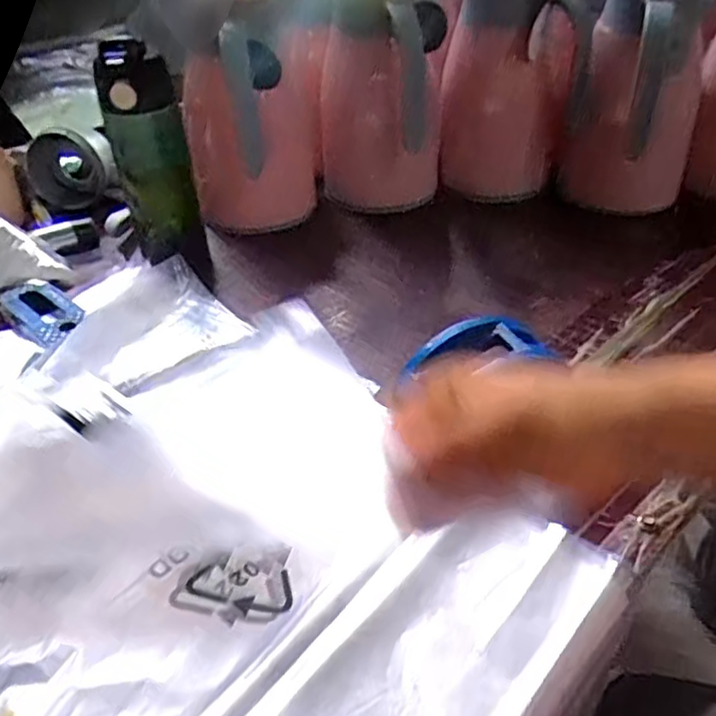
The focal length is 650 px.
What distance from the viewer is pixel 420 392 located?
19.88 inches

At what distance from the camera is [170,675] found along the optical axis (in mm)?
343

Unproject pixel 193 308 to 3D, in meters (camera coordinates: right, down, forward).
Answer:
(-0.146, -0.044, 0.580)

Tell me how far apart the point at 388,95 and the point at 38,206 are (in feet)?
1.439

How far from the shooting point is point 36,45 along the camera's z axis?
7.558 ft

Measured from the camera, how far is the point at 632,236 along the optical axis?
76.8cm

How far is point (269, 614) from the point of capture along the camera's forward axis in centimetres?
36.6

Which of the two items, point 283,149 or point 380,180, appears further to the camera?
point 380,180

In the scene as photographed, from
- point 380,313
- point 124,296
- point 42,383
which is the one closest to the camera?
point 42,383

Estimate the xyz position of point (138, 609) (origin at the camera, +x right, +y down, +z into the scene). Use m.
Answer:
(-0.125, 0.144, 0.372)

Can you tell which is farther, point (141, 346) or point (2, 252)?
point (2, 252)

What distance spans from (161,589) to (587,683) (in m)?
0.249

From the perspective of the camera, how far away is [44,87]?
2.318 m

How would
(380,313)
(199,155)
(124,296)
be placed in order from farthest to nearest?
(199,155) > (380,313) > (124,296)

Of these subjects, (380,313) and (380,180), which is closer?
(380,313)

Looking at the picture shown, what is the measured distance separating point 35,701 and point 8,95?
8.510ft

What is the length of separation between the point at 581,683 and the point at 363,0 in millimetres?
627

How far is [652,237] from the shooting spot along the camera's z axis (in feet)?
2.479

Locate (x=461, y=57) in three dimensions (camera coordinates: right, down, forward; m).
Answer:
(0.132, -0.384, 0.833)

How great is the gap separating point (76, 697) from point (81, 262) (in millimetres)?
479

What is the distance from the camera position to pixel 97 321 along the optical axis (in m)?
0.524

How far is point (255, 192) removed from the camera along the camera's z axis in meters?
0.757

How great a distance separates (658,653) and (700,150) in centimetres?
59.7
